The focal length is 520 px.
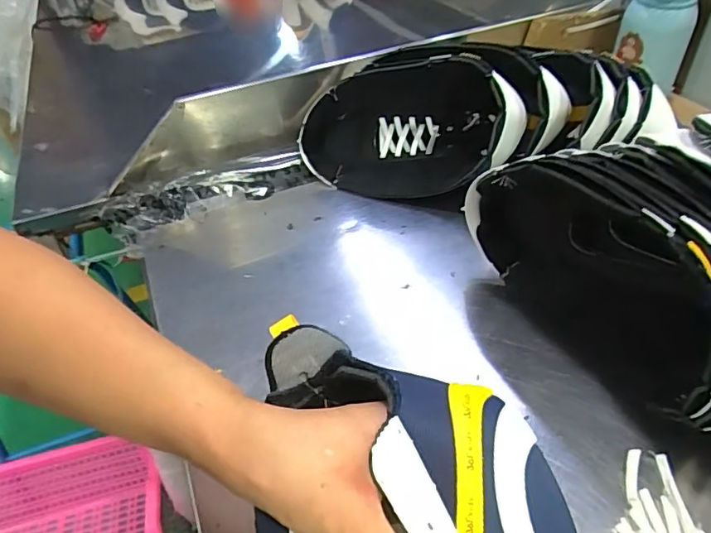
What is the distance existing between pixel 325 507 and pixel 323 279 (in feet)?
0.956

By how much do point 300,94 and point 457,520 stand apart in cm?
50.6

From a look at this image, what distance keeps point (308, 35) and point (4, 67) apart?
3.032ft

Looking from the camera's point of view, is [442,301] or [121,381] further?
[442,301]

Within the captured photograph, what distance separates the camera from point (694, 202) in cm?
29.7

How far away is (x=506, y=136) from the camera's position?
524mm

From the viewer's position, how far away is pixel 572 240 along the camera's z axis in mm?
430

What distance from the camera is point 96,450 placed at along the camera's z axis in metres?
1.105

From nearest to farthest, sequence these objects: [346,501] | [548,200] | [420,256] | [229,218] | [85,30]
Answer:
[346,501] < [548,200] < [420,256] < [229,218] < [85,30]

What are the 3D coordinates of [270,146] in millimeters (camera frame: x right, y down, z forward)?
(-105, -148, 645)

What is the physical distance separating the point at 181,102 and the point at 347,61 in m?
0.198

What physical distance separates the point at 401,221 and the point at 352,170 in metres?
0.109

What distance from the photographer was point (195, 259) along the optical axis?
0.550m

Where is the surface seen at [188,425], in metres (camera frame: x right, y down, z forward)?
(-0.078, 0.075, 0.245)

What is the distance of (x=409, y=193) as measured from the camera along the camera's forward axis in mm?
579

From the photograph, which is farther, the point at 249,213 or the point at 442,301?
the point at 249,213

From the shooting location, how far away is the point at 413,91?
0.586 m

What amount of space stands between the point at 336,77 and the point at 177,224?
0.820ft

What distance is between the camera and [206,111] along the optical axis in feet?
1.911

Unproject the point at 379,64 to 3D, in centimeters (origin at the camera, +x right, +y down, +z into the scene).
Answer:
(2.7, -22.6, 58.7)

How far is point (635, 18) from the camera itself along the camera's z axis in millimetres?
669

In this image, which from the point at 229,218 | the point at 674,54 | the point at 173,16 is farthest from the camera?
the point at 173,16
